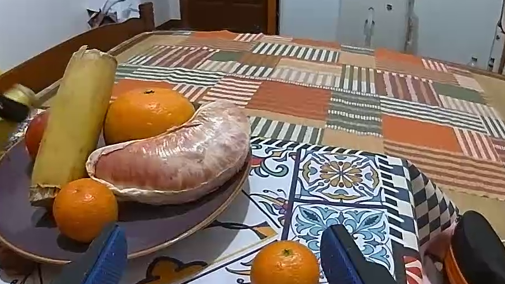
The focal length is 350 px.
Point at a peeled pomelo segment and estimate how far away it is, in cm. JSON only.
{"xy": [176, 155], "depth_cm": 20.3}
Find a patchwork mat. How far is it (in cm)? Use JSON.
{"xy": [343, 94], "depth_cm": 82.6}
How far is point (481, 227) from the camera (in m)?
0.300
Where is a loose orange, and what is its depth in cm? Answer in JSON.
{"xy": [285, 273], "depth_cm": 14.9}
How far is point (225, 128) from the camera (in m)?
0.214
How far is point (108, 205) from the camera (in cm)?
17.8
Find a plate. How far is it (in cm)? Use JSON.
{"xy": [165, 233], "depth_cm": 17.8}
